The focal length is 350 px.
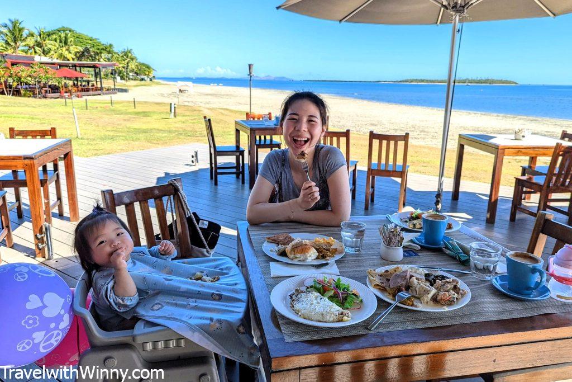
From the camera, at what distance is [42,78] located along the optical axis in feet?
72.9

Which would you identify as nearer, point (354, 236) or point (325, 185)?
point (354, 236)

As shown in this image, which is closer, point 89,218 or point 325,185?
point 89,218

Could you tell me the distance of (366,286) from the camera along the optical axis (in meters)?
1.07

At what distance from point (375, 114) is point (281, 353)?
22744 mm

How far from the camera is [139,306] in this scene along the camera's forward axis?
3.73ft

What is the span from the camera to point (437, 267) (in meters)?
1.24

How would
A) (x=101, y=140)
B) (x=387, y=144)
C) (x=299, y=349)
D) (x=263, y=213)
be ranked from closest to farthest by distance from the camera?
(x=299, y=349) → (x=263, y=213) → (x=387, y=144) → (x=101, y=140)

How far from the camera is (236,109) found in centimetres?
2180

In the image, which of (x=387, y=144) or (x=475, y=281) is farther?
(x=387, y=144)

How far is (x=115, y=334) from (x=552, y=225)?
1629 mm

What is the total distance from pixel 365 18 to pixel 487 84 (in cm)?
8521

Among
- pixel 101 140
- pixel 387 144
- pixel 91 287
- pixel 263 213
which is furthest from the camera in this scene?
pixel 101 140

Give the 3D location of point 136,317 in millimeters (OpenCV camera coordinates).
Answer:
(-491, 415, 1166)

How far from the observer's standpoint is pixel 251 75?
24.9ft

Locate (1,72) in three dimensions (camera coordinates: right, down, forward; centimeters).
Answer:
(-1325, -549, 1652)

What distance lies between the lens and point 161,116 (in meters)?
16.3

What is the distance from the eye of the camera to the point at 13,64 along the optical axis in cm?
1941

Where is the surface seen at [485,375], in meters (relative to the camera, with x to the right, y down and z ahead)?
(0.58, 0.53, 1.03)

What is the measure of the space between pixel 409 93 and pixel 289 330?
182 ft

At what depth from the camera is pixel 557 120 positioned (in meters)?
20.7

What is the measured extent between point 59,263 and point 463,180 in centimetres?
580

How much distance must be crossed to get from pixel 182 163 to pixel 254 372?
5493 mm
